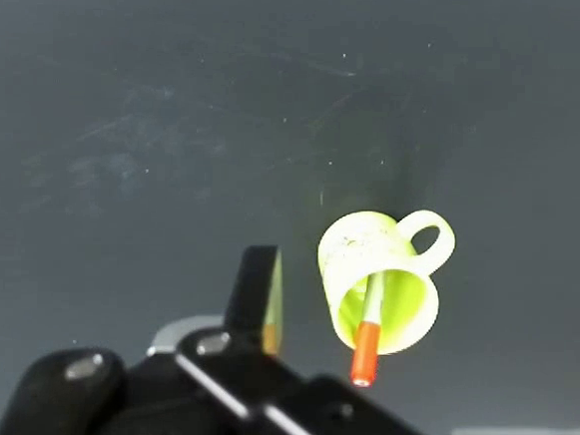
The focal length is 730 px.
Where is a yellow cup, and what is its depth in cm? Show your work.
Pixel: (364, 246)
Edges: (386, 214), (388, 352)
Apparent span = √((388 - 386)² + (352 - 214)²) = 138 px
Actual span ≈ 11.9 cm
Depth = focal length × actual span / apparent span = 730 × 11.9 / 138 = 62.9 cm
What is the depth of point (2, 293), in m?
0.628
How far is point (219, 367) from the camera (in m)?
0.109
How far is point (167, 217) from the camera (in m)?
0.622
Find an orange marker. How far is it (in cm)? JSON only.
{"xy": [368, 329], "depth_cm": 58.8}
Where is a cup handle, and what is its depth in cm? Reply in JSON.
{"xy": [422, 219], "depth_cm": 62.6}
